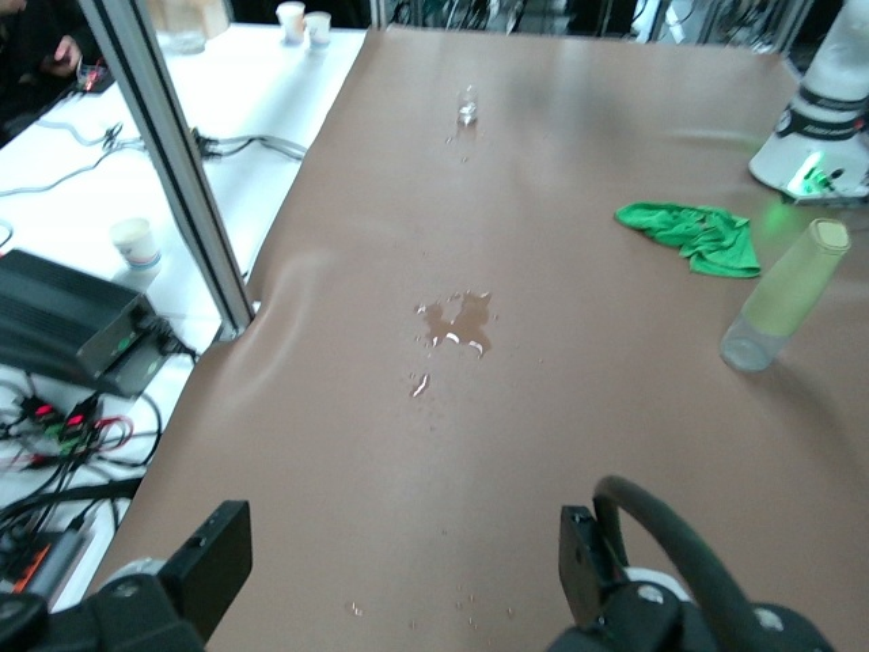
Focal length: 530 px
Tell me how far it is between the metal frame post at (171,163) and the tall yellow-green bottle at (781,292). Measure in cm. Answer: 75.3
Give the true size of the tall yellow-green bottle at (781,292) along its longest axis. Measure in cm. Answer: 23.7
Please tell me the depth of the metal frame post at (171,163) as seen from the camera. Measure in cm. Answer: 57.8
What depth does the camera see the crumpled green cloth at (691,231) at? Measure in cm. Answer: 93.4
How far apart, point to point, are the brown puddle at (473,319) and the crumpled green cloth at (691,231)? Measure in cm. Answer: 43.9
